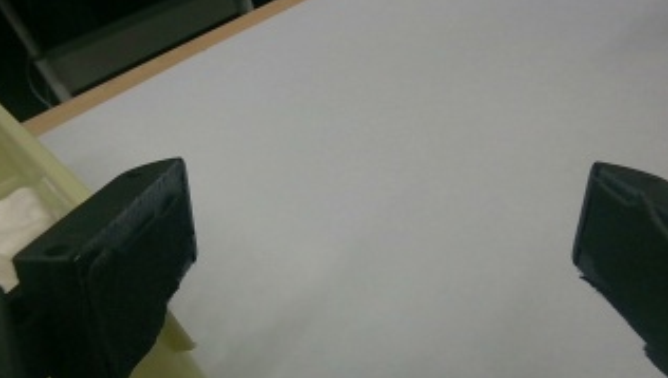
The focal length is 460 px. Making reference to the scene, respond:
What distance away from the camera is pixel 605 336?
0.152m

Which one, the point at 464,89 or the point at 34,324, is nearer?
the point at 34,324

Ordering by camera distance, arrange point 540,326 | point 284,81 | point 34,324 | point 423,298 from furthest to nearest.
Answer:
point 284,81, point 423,298, point 540,326, point 34,324

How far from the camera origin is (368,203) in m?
0.230

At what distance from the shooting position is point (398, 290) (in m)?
0.186

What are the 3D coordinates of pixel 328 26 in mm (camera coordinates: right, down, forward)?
(-4, -147, 420)

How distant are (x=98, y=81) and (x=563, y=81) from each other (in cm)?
170.8

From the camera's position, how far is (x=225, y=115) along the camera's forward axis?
1.091 ft

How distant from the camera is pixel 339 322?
0.181m

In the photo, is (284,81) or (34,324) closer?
(34,324)

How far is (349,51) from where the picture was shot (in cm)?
37.0

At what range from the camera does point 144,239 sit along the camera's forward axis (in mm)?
78

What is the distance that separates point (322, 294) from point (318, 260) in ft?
0.063

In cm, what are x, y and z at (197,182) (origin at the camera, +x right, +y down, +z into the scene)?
(-8.0, -0.4, 27.5)

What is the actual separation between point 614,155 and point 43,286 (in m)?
0.236

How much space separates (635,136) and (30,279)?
0.249m

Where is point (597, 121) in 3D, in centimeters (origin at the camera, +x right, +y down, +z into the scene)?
(13.9, -3.6, 23.6)

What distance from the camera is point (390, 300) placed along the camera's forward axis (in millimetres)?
183

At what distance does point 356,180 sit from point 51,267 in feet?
0.624

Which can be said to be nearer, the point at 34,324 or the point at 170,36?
the point at 34,324

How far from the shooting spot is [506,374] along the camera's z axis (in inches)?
5.92

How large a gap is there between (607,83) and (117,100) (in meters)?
0.364

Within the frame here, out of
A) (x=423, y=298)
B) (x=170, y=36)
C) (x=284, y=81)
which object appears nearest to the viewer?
(x=423, y=298)
